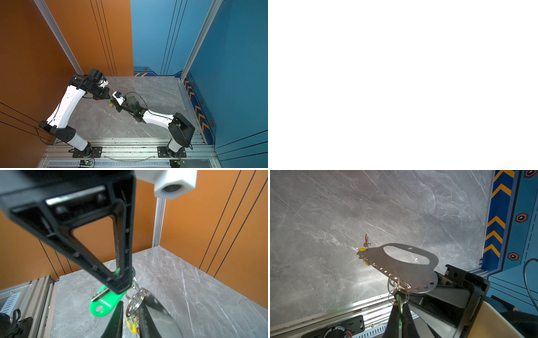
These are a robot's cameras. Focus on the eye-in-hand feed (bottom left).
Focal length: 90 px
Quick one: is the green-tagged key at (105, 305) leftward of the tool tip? yes
